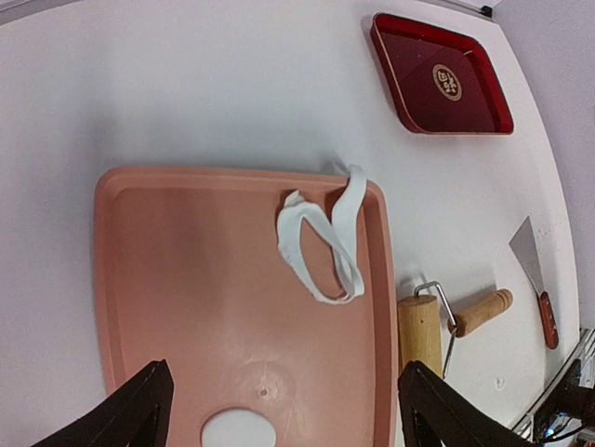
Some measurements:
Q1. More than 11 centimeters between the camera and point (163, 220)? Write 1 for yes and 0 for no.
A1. 1

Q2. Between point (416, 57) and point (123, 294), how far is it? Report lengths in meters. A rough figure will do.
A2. Looks like 0.42 meters.

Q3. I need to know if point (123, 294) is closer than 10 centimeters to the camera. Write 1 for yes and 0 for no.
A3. 0

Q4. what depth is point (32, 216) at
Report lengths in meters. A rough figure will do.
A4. Its depth is about 0.20 meters.

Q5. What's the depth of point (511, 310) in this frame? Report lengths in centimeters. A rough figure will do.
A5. 36 centimeters from the camera.

